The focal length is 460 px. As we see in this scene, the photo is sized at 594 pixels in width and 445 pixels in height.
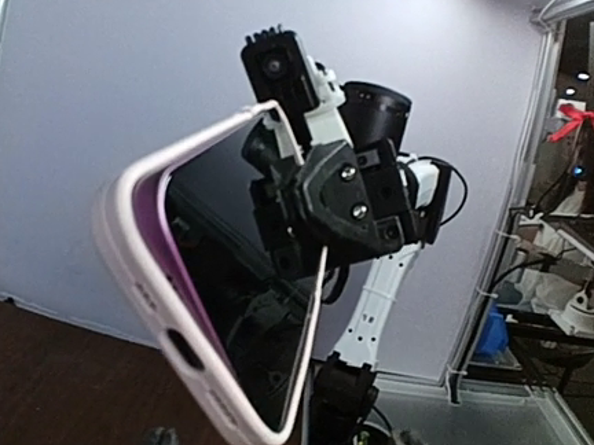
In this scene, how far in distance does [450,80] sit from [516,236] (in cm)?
29.6

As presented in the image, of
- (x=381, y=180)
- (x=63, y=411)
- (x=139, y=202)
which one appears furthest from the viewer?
(x=63, y=411)

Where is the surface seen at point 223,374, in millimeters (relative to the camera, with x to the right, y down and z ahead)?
(-15, 31, 91)

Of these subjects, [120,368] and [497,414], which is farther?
[497,414]

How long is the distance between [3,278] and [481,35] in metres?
1.06

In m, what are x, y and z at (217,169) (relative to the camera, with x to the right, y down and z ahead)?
(-0.023, -0.015, 0.133)

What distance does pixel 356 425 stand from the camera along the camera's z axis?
0.62 m

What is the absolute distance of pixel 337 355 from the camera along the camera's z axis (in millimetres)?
609

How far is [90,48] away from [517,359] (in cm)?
117.4

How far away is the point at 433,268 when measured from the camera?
2.672 feet

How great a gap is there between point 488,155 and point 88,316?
0.83m

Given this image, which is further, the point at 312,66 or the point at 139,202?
the point at 312,66

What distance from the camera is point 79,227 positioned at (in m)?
0.82

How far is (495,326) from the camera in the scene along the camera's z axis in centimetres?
100.5

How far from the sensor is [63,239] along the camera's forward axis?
0.83m

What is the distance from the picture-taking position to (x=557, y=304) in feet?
4.33

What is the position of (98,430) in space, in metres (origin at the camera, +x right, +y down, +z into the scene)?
(-0.276, 0.294, 0.564)

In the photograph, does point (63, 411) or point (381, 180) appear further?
point (63, 411)

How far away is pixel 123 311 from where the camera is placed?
863 millimetres

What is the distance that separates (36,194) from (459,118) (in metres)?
0.80

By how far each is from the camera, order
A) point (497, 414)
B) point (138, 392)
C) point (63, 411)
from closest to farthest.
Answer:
point (63, 411), point (138, 392), point (497, 414)

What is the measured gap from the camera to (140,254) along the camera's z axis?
0.270ft

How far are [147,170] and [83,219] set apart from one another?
0.82 metres
